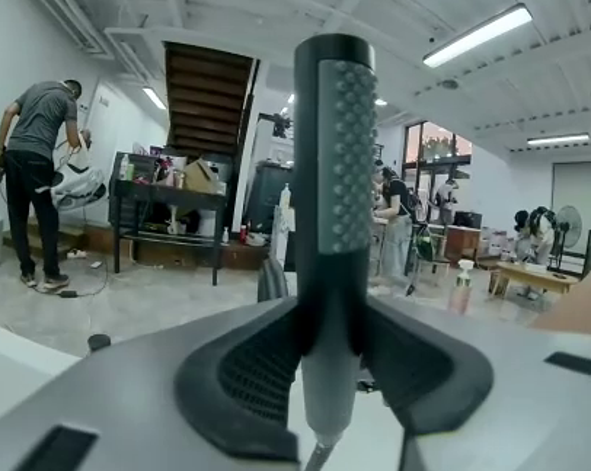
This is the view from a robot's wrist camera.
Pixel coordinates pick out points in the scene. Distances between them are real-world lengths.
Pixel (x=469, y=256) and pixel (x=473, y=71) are 3.19 m apart.
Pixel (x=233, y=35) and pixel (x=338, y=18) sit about 1.25 m from each other.
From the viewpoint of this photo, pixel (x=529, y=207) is 3.38 m away.
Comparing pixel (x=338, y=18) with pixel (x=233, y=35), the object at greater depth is pixel (x=233, y=35).
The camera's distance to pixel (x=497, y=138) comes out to 3.22 m.
